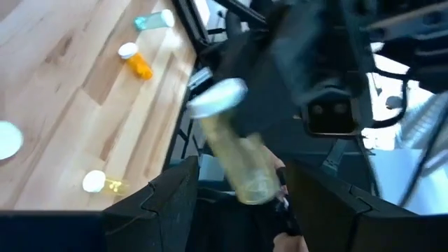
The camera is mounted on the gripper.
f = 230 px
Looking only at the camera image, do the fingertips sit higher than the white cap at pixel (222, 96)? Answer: No
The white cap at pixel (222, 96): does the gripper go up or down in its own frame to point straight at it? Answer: Up
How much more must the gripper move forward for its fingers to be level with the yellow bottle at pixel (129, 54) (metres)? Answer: 0.259 m
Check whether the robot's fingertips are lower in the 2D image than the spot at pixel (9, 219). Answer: No
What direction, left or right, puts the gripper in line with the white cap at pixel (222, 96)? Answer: Left
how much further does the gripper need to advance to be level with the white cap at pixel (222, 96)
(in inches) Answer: 0.2 in
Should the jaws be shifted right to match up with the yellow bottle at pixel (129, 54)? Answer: No
